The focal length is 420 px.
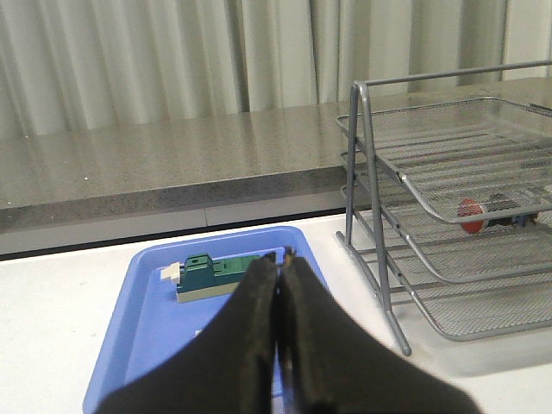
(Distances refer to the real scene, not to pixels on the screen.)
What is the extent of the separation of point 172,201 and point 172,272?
19.1 centimetres

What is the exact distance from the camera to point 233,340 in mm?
77

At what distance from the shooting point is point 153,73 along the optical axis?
1.20 m

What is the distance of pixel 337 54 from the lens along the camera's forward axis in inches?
48.27

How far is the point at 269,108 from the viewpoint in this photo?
4.181 feet

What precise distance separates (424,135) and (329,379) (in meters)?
0.62

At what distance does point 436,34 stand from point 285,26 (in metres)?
0.46

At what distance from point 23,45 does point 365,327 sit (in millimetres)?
1123

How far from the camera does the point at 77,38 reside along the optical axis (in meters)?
1.12

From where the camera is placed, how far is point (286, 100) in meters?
1.24

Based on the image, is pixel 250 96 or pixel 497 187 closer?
pixel 497 187

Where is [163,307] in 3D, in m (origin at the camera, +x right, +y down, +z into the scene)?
(-0.147, 0.155, 0.551)

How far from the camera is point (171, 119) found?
126.2cm

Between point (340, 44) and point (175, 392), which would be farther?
point (340, 44)

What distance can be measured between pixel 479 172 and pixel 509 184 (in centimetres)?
4.3

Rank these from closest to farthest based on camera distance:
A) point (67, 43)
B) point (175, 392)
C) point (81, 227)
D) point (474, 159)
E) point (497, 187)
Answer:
point (175, 392)
point (497, 187)
point (474, 159)
point (81, 227)
point (67, 43)

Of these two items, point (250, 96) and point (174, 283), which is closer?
point (174, 283)

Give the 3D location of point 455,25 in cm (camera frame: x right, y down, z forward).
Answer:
(51.4, -46.6, 122.4)

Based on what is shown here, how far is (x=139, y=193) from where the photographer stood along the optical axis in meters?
0.71

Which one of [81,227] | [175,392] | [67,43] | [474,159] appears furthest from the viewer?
[67,43]

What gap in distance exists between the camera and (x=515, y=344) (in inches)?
17.41

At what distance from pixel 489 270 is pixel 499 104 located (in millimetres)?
281

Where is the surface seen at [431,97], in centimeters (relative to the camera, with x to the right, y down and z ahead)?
(43.7, -25.6, 119.8)
